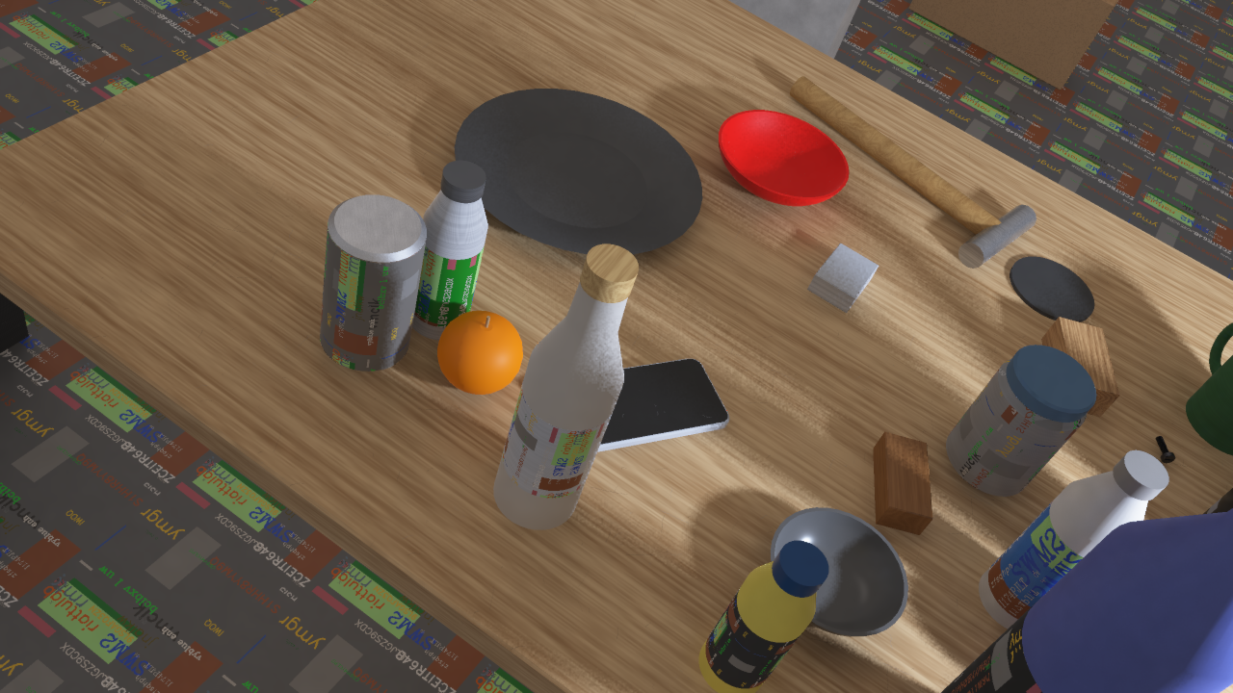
> Give me the depth of the jar near column 1020, row 420. I need it in centimetres.
Approx. 82.1 centimeters.
> Checking: how far is the bottle near column 451, row 248 from the surface at column 774, row 120 (centimetres)?
Approx. 46.4 centimeters.
> Range to the bottle near column 451, row 248 (centimetres)?
Approx. 78.2 centimeters.
> Distance from the bowl near column 855, row 573 to the block near column 902, row 483 (centimetres)?
Approx. 8.5 centimeters.
> How much is the distance from the jar near column 1020, row 420 to the surface at column 487, row 140 (centimetres)?
Approx. 52.0 centimeters.
> How far is the block near column 902, row 483 from me, looking through this camera (centimetres)?
Approx. 83.8 centimeters.
> So how far is the surface at column 1074, row 577 from the surface at column 556, row 141 (centimetres)?
Approx. 63.9 centimeters.
